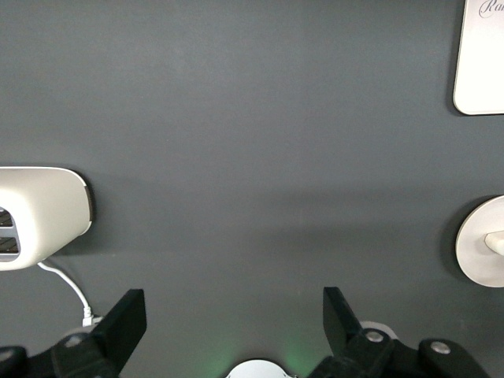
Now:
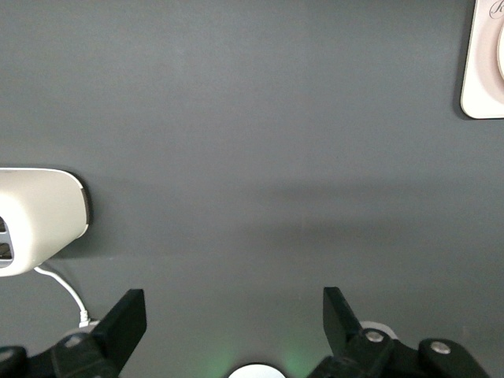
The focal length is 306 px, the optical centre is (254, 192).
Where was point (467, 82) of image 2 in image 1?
[459, 79]
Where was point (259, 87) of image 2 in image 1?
[257, 86]
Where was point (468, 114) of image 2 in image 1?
[461, 111]
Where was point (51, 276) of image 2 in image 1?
[54, 272]
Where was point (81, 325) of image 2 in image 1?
[84, 322]
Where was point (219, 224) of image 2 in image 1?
[219, 221]
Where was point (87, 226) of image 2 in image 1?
[91, 223]
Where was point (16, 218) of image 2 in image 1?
[23, 214]
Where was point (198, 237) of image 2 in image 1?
[198, 233]
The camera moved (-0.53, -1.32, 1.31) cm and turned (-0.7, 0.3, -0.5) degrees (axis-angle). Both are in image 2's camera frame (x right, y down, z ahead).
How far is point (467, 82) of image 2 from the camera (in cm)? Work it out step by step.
In image 1: (459, 79)
Lens distortion: small
With the camera's turn undone = (459, 79) rotated by (0.7, -0.3, 0.5) degrees = (459, 77)
Disparity in x = 459 - 467 = -8 px, too small to triangulate
Depth ~ 51.4 cm
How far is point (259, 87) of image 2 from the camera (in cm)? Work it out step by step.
In image 1: (257, 86)
Lens distortion: small
With the camera's turn undone = (257, 86) rotated by (0.7, -0.3, 0.5) degrees = (256, 82)
Disparity in y = 82 - 87 = -5 px, too small to triangulate
Depth ~ 51.8 cm
